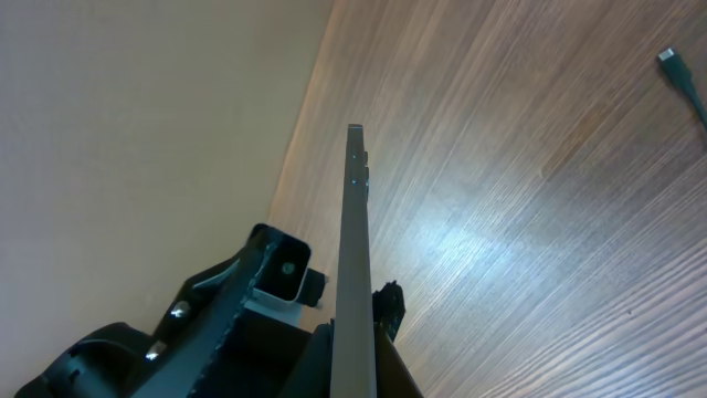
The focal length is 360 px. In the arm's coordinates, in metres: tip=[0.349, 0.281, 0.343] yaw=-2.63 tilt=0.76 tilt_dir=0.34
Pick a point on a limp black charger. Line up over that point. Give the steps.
Limp black charger: at (676, 64)
Where the gripper would land: (606, 153)
Offset right in the image ≈ 0.034 m
Offset up in the image ≈ 0.079 m
Image right, in the arm's axes = (cos(yaw), sin(yaw)) = (cos(-2.63), sin(-2.63)) = (-0.872, -0.490)
Image up, in the arm's axes = (-sin(yaw), cos(yaw)) = (0.490, -0.872)
Move = offset right × image right + offset up × image up = 0.034 × (-0.872, -0.490) + 0.079 × (0.490, -0.872) = (0.009, -0.086) m
Goal = tip + move = (0.349, 0.281) + (0.009, -0.086) = (0.358, 0.195) m
Distance to move = √(0.009² + (-0.086)²) = 0.086 m
Already lined up (within 0.02 m)? 0.086 ≥ 0.02, so no
